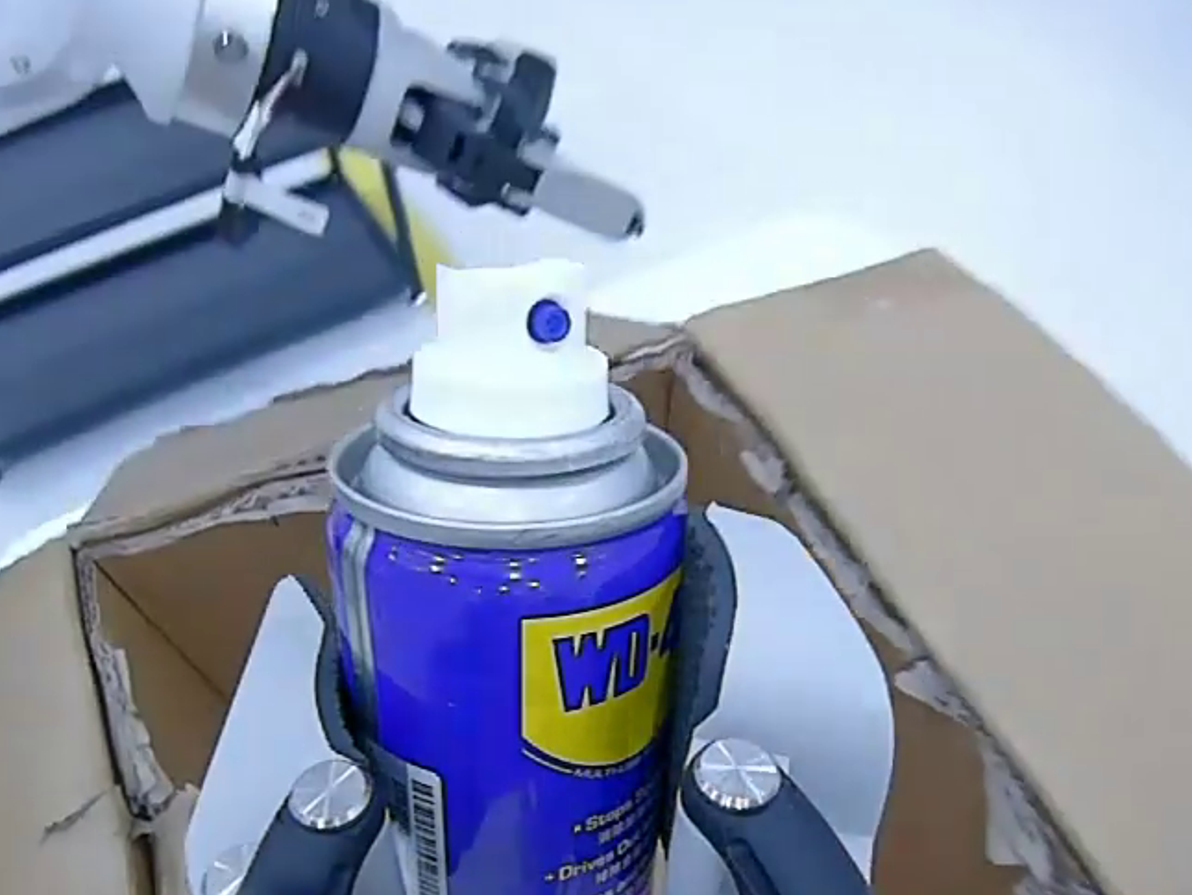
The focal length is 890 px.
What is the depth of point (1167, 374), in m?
1.403
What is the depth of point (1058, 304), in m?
1.506
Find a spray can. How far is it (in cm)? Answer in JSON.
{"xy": [505, 524], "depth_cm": 9.4}
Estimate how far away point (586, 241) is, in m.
1.666
